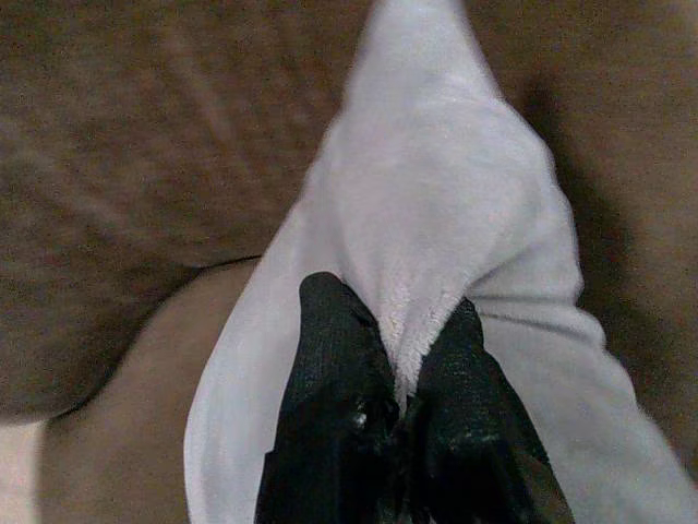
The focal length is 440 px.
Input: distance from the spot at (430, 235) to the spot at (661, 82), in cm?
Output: 19.9 centimetres or so.
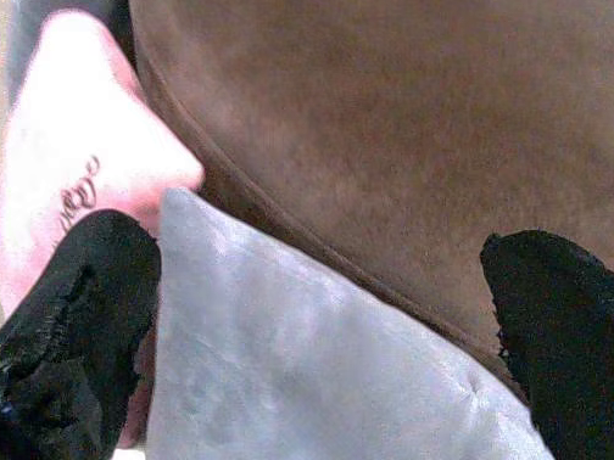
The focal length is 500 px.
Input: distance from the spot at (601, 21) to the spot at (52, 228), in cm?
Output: 46.8 centimetres or so.
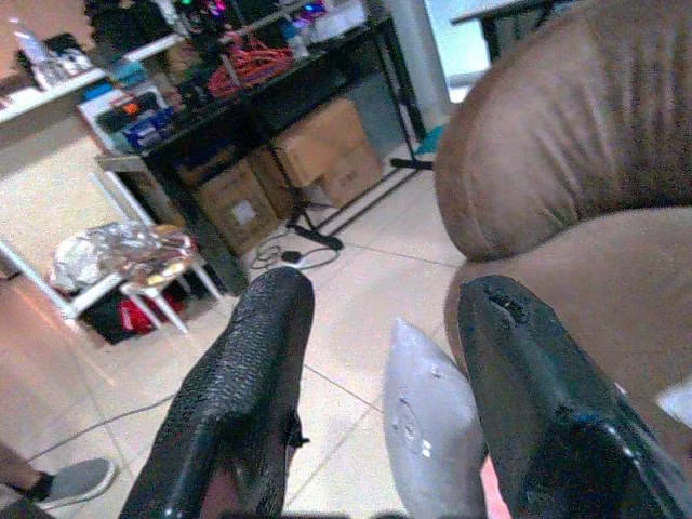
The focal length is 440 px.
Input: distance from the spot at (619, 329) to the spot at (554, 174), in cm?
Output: 32.2 centimetres or so.
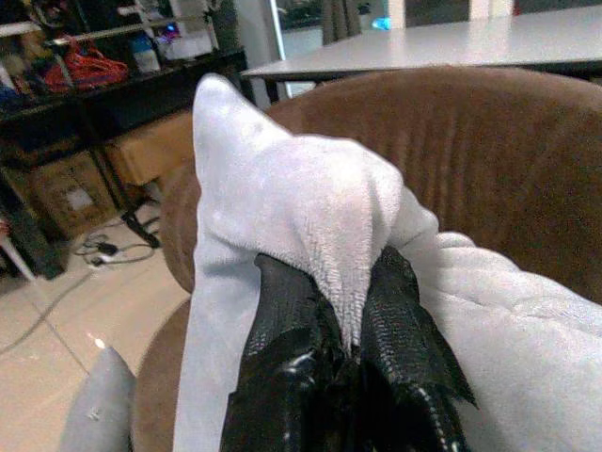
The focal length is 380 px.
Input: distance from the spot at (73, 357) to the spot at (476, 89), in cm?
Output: 139.8 centimetres or so.
